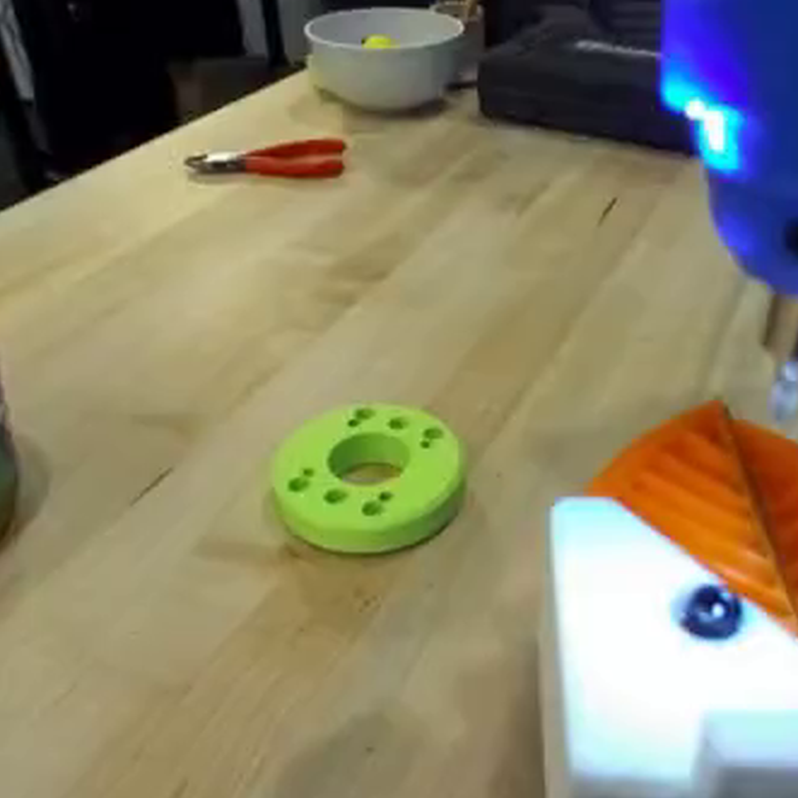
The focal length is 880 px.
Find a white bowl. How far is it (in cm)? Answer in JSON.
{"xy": [396, 78], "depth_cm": 80.5}
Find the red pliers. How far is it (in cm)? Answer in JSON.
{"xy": [304, 160], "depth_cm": 74.3}
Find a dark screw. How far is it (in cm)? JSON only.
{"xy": [712, 611], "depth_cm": 11.4}
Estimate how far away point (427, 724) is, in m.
0.320
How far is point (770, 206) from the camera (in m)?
0.097
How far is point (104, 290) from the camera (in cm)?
57.3
